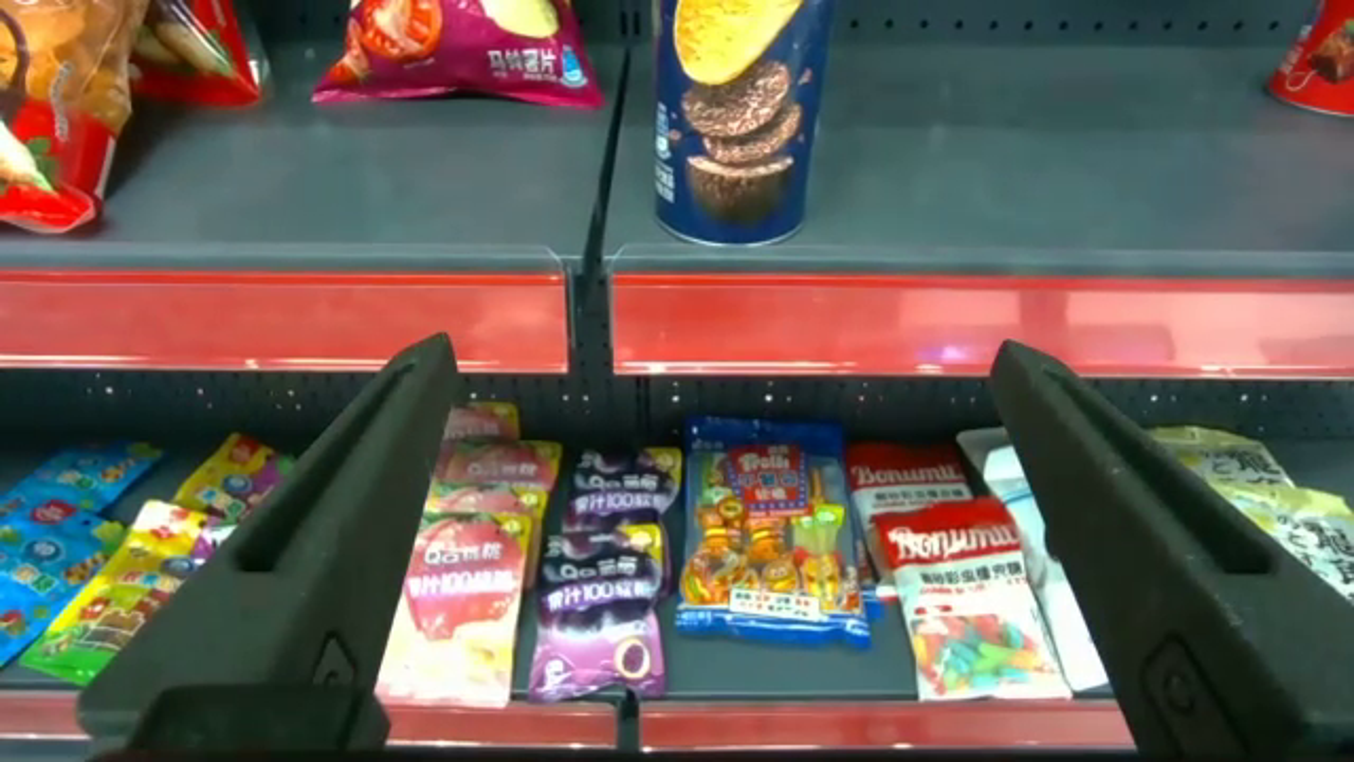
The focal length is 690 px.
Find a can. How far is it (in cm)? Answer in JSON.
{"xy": [741, 56], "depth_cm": 22.6}
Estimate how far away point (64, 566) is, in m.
0.680
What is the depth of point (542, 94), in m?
0.394
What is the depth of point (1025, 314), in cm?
26.3
